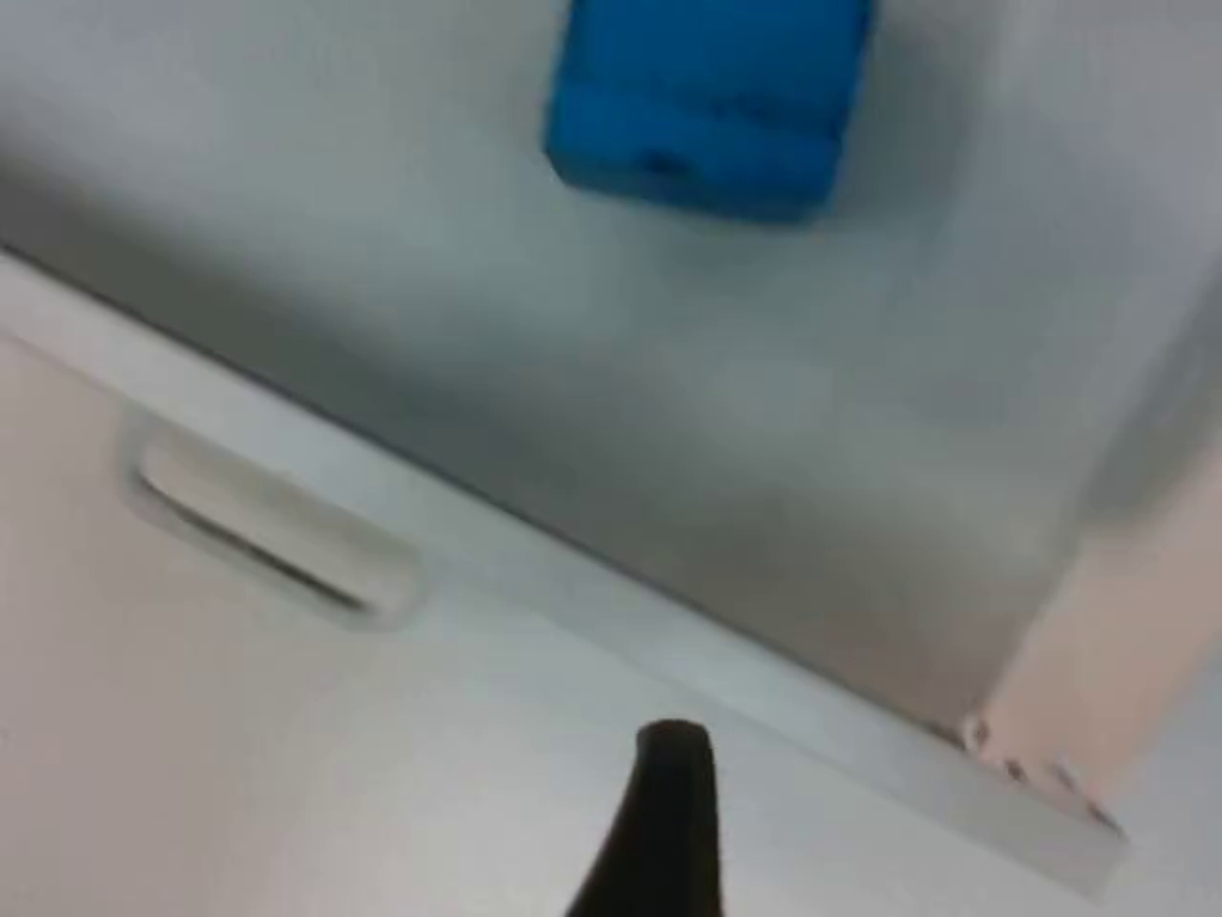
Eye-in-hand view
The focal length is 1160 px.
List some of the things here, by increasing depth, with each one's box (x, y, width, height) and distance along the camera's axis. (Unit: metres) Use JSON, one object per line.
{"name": "white drawer", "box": [0, 256, 1123, 632], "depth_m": 0.192}
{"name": "blue box", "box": [544, 0, 329, 222], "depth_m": 0.199}
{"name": "white drawer", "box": [0, 342, 1094, 575], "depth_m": 0.250}

